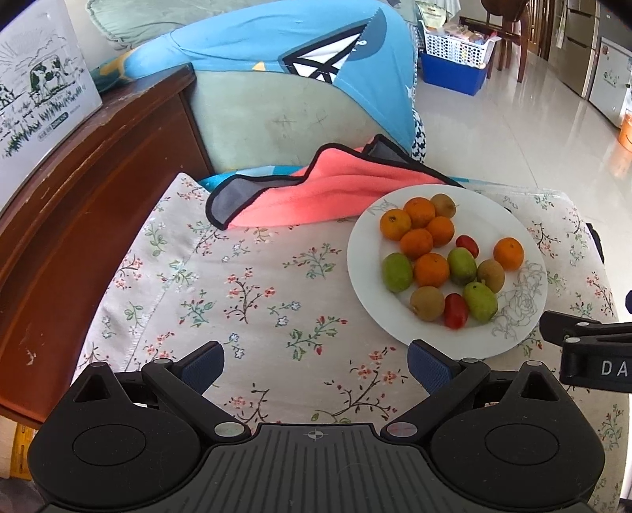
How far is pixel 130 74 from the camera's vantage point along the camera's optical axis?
1.049 feet

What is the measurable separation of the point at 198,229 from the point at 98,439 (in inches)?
13.03

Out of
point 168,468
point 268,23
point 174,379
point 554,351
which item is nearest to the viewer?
point 168,468

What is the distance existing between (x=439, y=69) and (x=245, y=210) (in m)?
1.635

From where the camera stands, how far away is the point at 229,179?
335 millimetres

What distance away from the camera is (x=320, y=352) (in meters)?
0.235

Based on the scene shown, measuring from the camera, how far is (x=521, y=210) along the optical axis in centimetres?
30.9

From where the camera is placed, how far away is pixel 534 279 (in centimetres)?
23.0

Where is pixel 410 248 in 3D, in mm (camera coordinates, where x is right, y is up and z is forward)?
(84, 22, 255)

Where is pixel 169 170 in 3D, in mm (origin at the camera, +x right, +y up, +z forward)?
(-199, 139, 346)

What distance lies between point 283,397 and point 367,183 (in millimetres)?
238

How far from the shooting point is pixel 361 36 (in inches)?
9.72

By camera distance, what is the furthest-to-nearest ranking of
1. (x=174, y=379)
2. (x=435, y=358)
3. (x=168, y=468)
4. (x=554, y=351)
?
(x=554, y=351) → (x=435, y=358) → (x=174, y=379) → (x=168, y=468)

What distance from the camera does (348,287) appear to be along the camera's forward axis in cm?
27.2

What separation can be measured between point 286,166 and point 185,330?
277 millimetres

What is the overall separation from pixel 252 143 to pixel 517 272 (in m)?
0.386

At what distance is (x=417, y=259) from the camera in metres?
0.247

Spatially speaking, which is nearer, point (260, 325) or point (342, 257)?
point (260, 325)

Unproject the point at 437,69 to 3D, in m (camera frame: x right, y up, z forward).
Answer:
(0.680, 1.150, 1.273)

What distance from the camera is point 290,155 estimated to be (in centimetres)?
40.7

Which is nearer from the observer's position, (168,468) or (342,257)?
(168,468)

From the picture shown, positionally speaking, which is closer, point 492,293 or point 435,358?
point 435,358

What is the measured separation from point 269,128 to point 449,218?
0.269 meters
